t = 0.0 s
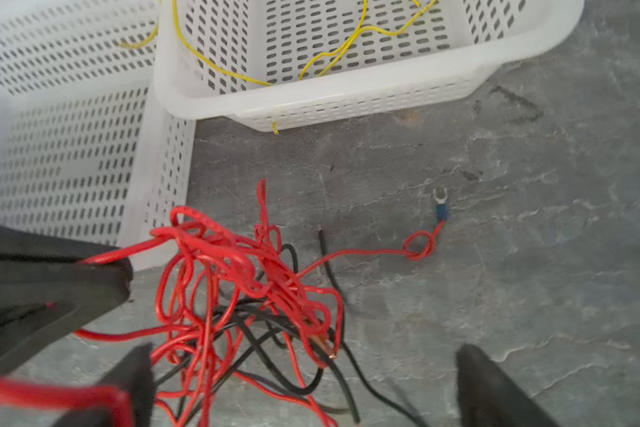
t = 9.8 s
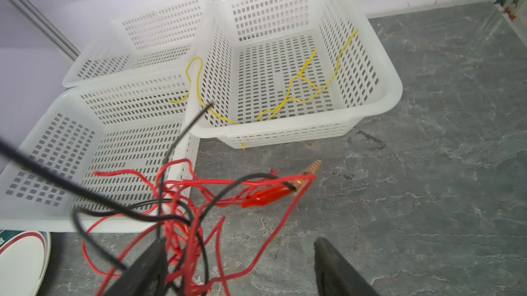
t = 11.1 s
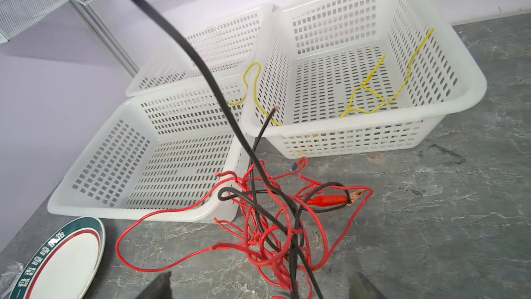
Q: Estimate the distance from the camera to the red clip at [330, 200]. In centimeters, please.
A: 30.8 centimetres, roughly.
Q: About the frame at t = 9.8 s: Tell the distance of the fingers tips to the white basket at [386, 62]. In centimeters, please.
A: Around 26.3 centimetres, I'd say.
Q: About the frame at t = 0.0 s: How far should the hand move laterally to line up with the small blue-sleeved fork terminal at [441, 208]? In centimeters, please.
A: 10.6 centimetres to the right or so.
